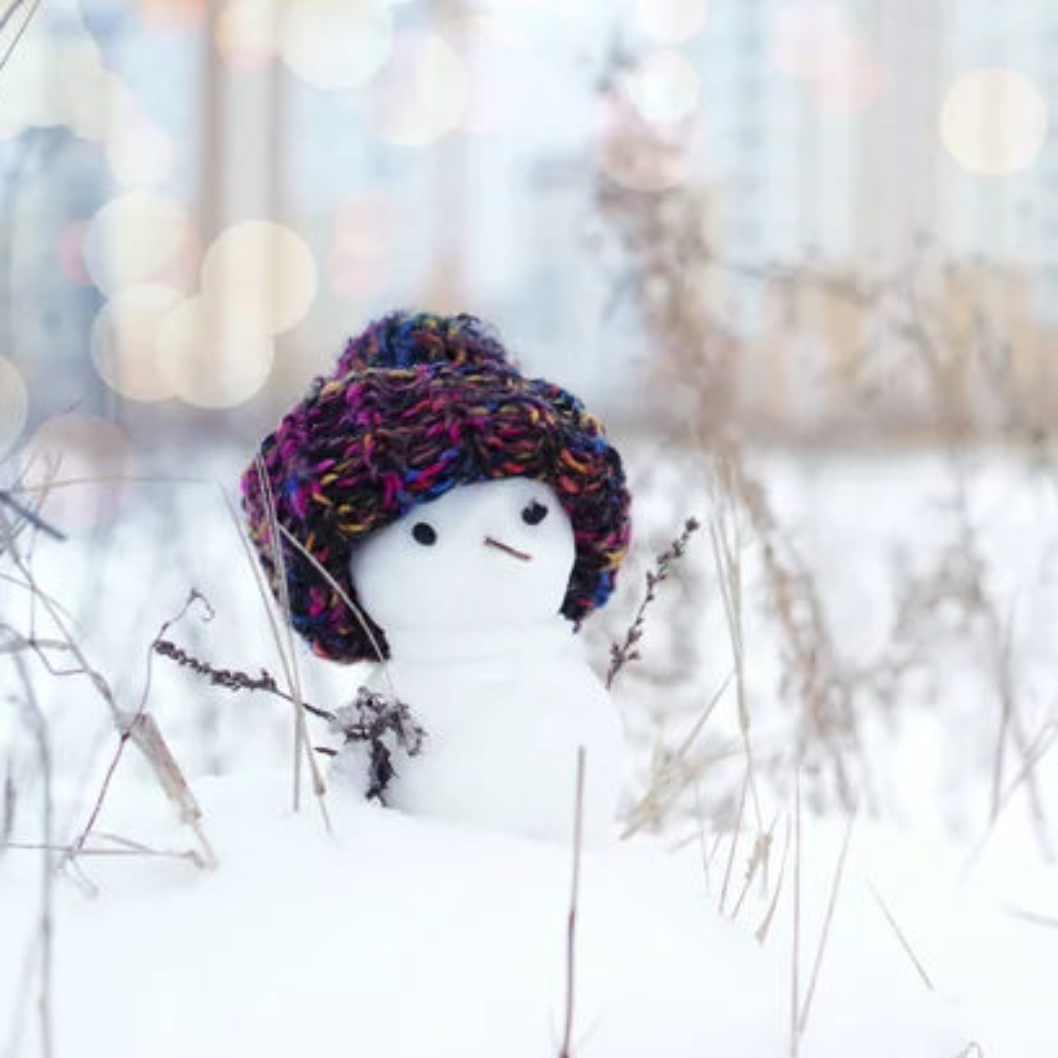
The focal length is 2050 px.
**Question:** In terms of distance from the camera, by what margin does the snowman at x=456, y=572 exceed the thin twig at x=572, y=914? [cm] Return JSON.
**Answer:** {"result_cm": 16.4}

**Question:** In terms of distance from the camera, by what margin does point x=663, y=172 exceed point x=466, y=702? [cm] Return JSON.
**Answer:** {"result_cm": 61.7}

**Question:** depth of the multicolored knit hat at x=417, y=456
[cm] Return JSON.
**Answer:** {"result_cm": 97.1}

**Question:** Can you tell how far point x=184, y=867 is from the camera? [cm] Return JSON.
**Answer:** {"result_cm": 91.6}

